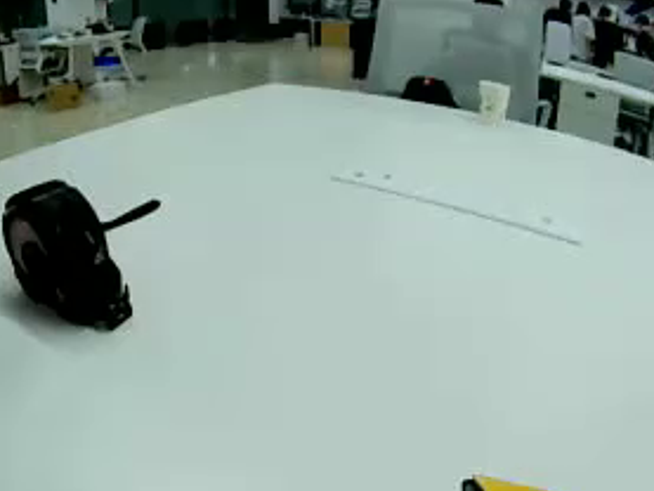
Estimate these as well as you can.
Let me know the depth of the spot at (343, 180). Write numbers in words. five hundred seventy-seven millimetres
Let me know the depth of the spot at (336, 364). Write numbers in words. two hundred ninety-five millimetres
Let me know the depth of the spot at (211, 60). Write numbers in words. four thousand eight hundred one millimetres
